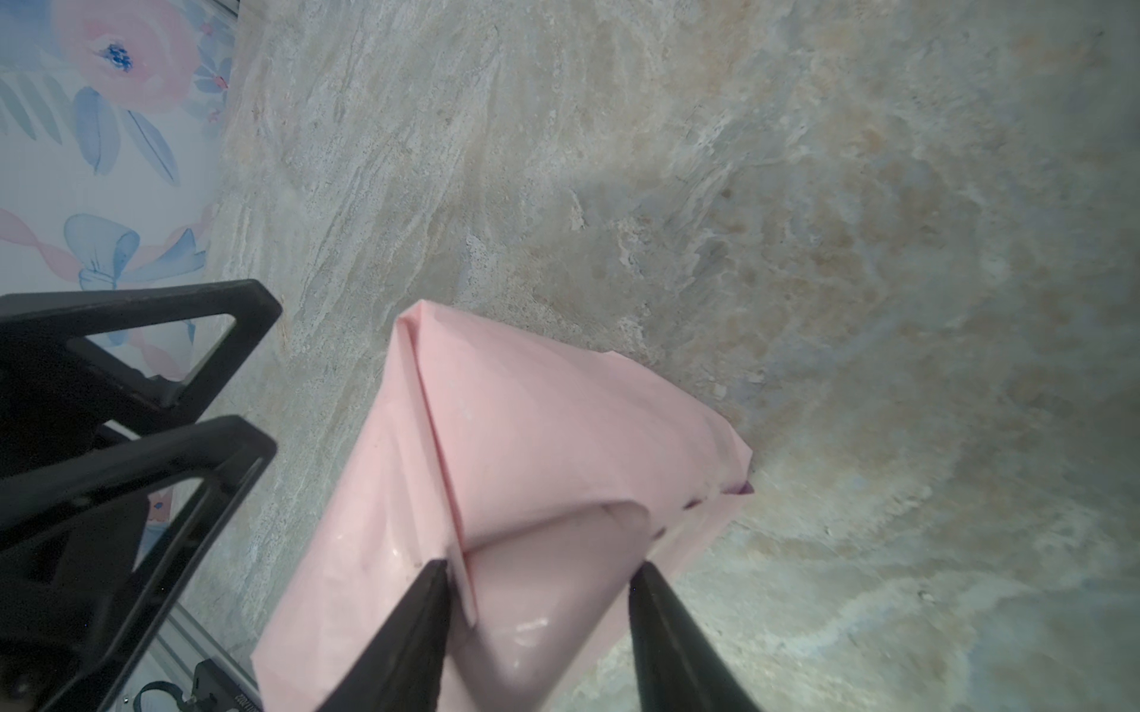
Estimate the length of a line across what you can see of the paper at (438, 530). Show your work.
Real size: about 8.2 cm
Opposite edges: (336, 487), (625, 611)
Size in the image = sqrt((625 - 336)^2 + (611 - 487)^2) = 314 px
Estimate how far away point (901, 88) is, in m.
0.163
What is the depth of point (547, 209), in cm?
24.5
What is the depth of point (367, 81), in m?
0.352
